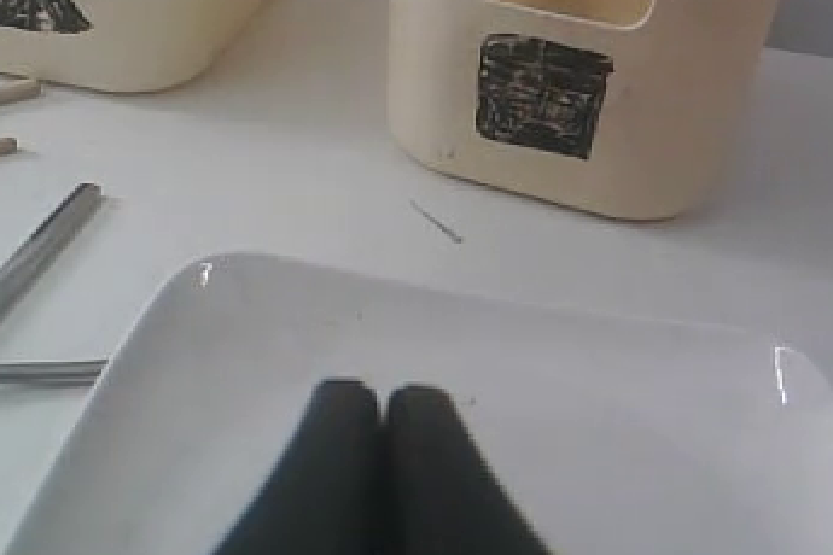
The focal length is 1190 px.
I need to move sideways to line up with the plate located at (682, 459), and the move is 10cm to the right.
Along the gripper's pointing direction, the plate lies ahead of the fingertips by 22cm.
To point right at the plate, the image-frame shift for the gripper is down.
